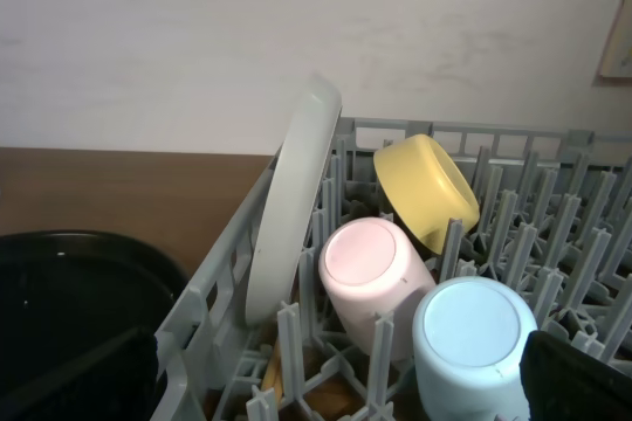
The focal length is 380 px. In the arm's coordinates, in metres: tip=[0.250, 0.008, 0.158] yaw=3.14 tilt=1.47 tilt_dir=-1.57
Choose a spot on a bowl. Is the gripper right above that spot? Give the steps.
Bowl: at (427, 186)
Spot straight below the gripper: below the picture
Error right in the picture ≈ 0.077 m
Error up in the picture ≈ 0.229 m
Picture right, in the arm's axes = (cos(yaw), sin(yaw)) = (cos(3.14), sin(3.14)) = (-1.000, 0.002)
Picture up, in the arm's axes = (-sin(yaw), cos(yaw)) = (-0.002, -1.000)
Move = error right × picture right + error up × picture up = 0.077 × (-1.000, 0.002) + 0.229 × (-0.002, -1.000) = (-0.077, -0.229) m
New position = tip + move = (0.250, 0.008) + (-0.077, -0.229) = (0.173, -0.221) m
Distance to move = √((-0.077)² + (-0.229)²) = 0.242 m
Lined up (within 0.02 m)? 0.242 ≥ 0.02, so no
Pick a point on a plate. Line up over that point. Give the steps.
Plate: at (294, 198)
Spot straight below the gripper: below the picture
Error right in the picture ≈ -0.024 m
Error up in the picture ≈ 0.120 m
Picture right, in the arm's axes = (cos(yaw), sin(yaw)) = (cos(3.14), sin(3.14)) = (-1.000, 0.002)
Picture up, in the arm's axes = (-sin(yaw), cos(yaw)) = (-0.002, -1.000)
Move = error right × picture right + error up × picture up = -0.024 × (-1.000, 0.002) + 0.120 × (-0.002, -1.000) = (0.024, -0.120) m
New position = tip + move = (0.250, 0.008) + (0.024, -0.120) = (0.274, -0.112) m
Distance to move = √(0.024² + (-0.120)²) = 0.122 m
Lined up to begin with (within 0.02 m)? 0.122 ≥ 0.02, so no
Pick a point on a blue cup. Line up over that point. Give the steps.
Blue cup: at (468, 333)
Spot straight below the gripper: below the picture
Error right in the picture ≈ 0.063 m
Error up in the picture ≈ 0.064 m
Picture right, in the arm's axes = (cos(yaw), sin(yaw)) = (cos(3.14), sin(3.14)) = (-1.000, 0.002)
Picture up, in the arm's axes = (-sin(yaw), cos(yaw)) = (-0.002, -1.000)
Move = error right × picture right + error up × picture up = 0.063 × (-1.000, 0.002) + 0.064 × (-0.002, -1.000) = (-0.063, -0.064) m
New position = tip + move = (0.250, 0.008) + (-0.063, -0.064) = (0.187, -0.056) m
Distance to move = √((-0.063)² + (-0.064)²) = 0.090 m
Lined up to begin with (within 0.02 m)? 0.090 ≥ 0.02, so no
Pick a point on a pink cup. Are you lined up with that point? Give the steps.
Pink cup: at (370, 270)
Spot straight below the gripper: below the picture
Error right in the picture ≈ 0.019 m
Error up in the picture ≈ 0.108 m
Picture right, in the arm's axes = (cos(yaw), sin(yaw)) = (cos(3.14), sin(3.14)) = (-1.000, 0.002)
Picture up, in the arm's axes = (-sin(yaw), cos(yaw)) = (-0.002, -1.000)
Move = error right × picture right + error up × picture up = 0.019 × (-1.000, 0.002) + 0.108 × (-0.002, -1.000) = (-0.019, -0.108) m
New position = tip + move = (0.250, 0.008) + (-0.019, -0.108) = (0.231, -0.100) m
Distance to move = √((-0.019)² + (-0.108)²) = 0.110 m
Lined up (within 0.02 m)? 0.110 ≥ 0.02, so no
